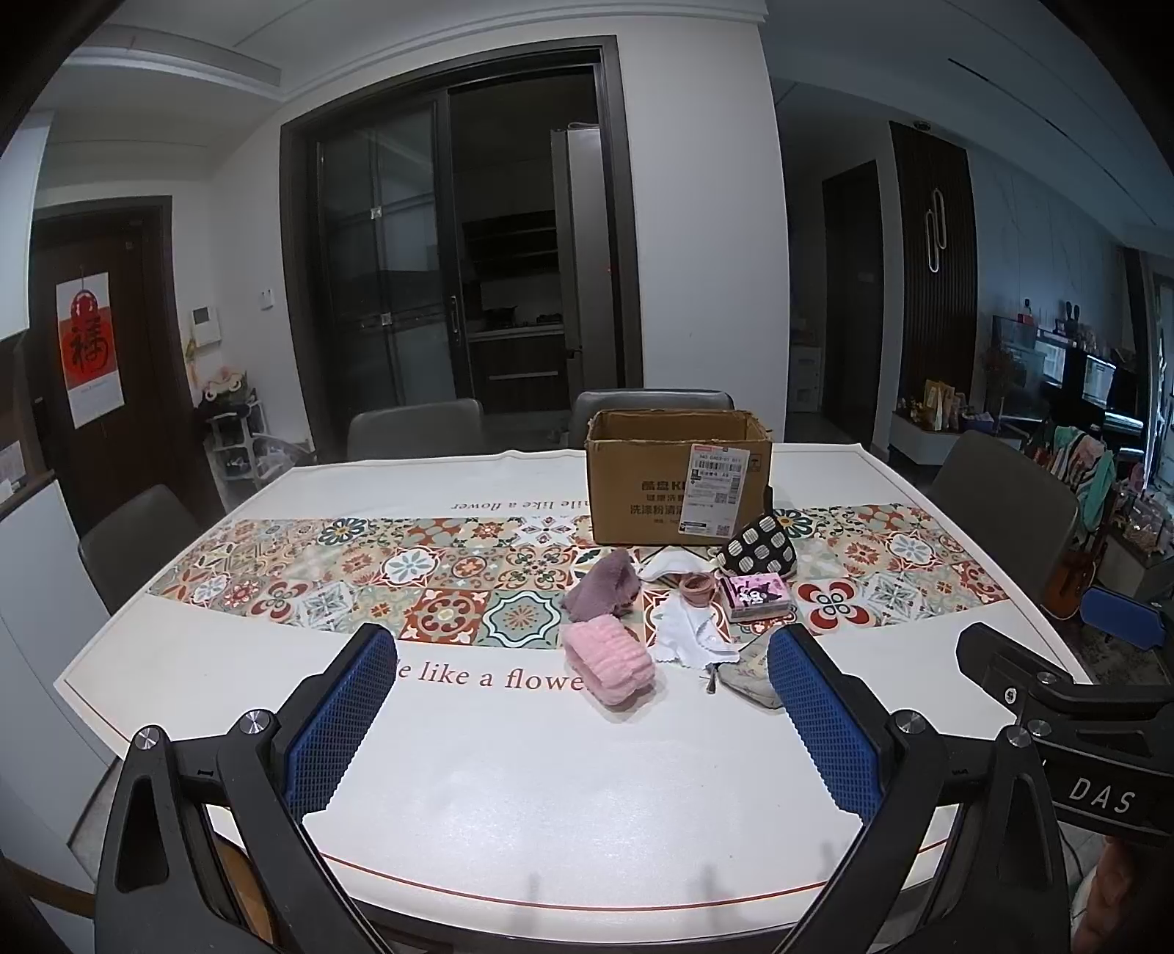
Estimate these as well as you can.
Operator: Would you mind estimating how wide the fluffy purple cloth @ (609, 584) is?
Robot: It's about 5.6 cm across.
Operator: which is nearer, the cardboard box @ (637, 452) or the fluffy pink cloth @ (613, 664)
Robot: That's the fluffy pink cloth.
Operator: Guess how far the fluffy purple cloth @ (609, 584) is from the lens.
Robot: Maybe 48.0 cm.
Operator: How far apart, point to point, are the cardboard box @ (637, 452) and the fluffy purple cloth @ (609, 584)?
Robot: Approximately 16.6 cm.
